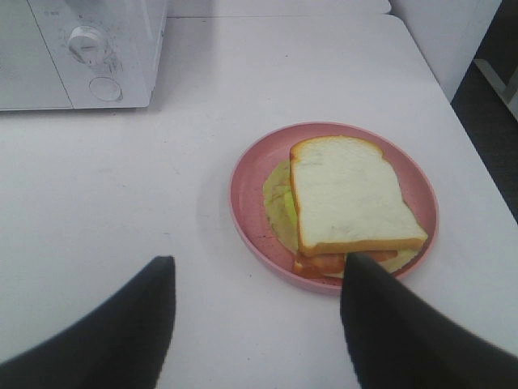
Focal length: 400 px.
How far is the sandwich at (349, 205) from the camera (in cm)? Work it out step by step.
Physical size ≈ 12.7 cm
Edges: (279, 241), (398, 181)
Size in pixels = √((398 − 279)² + (241 − 181)²) = 133 px
Depth = focal length × physical size ÷ size in pixels = 400 × 12.7 ÷ 133 = 38.2 cm
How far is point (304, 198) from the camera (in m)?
0.37
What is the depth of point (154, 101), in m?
0.54
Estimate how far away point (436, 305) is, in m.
0.37
